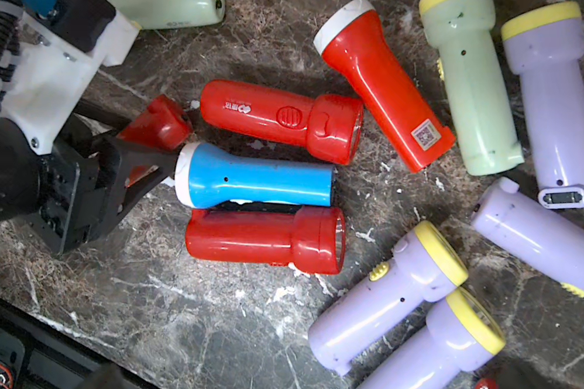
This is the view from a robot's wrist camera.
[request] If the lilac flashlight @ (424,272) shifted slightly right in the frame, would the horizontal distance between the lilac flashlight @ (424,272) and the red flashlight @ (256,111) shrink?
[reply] no
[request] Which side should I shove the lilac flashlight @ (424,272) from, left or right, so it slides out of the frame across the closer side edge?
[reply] left
